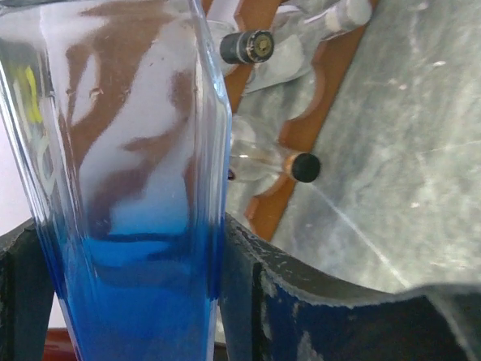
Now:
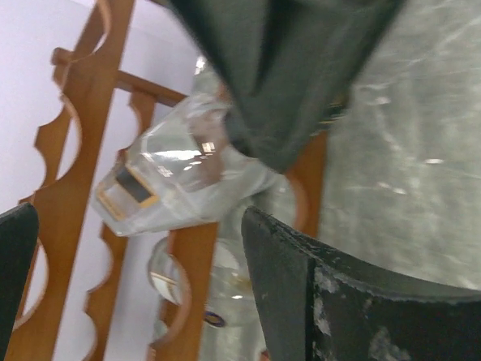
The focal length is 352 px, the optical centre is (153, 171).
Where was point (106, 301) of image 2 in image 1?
hidden
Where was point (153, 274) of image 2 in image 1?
hidden
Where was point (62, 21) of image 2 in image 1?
out of view
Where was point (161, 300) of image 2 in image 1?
hidden
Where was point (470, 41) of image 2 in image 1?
out of view
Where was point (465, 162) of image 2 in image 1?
[461, 65]
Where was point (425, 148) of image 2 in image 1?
[437, 52]
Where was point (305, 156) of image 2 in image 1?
[337, 50]
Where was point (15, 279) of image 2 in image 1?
on the gripper
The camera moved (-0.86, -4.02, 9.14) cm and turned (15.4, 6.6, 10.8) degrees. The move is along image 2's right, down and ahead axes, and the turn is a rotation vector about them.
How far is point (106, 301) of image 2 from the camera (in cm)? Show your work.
Match in image 1: hidden, so can't triangulate
Depth ≈ 44.9 cm
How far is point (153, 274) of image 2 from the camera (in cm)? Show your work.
Match in image 1: hidden, so can't triangulate
Depth ≈ 44.1 cm
